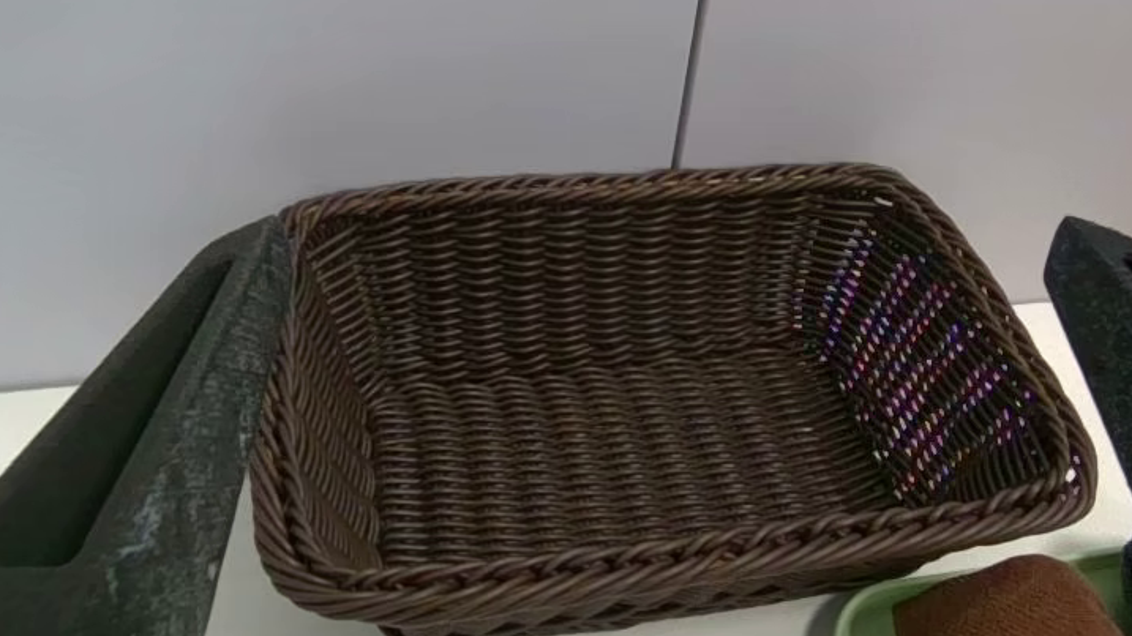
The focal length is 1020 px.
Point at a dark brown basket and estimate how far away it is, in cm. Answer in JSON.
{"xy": [662, 395], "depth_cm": 49.4}
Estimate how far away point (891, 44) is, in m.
0.45
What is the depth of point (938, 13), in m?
0.44
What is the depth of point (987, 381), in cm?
41.8
